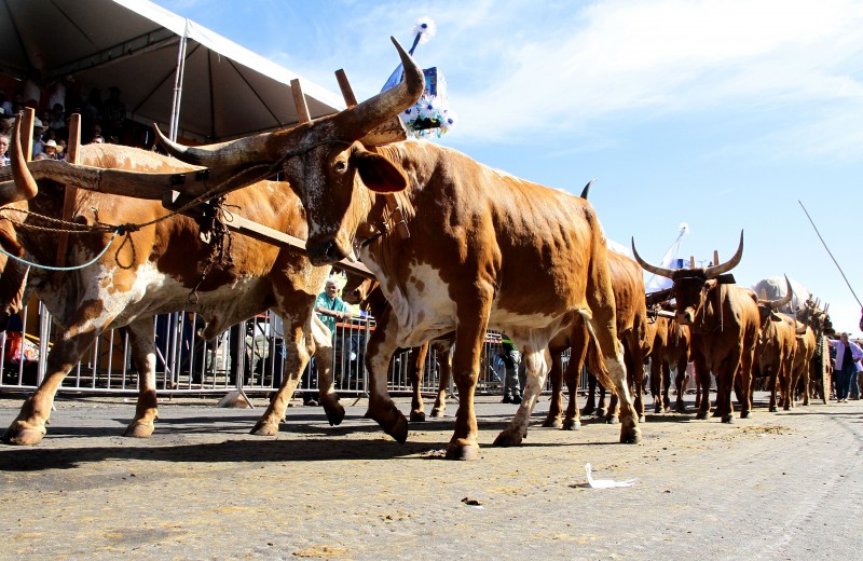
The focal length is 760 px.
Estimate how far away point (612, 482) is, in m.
4.113
